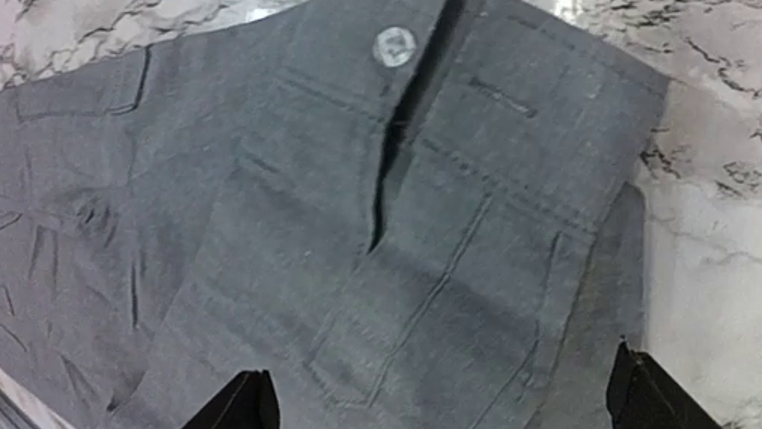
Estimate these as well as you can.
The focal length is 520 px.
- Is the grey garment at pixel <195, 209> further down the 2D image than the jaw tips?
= no
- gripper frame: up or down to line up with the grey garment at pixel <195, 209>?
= down
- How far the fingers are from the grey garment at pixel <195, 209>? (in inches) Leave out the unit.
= 5.7
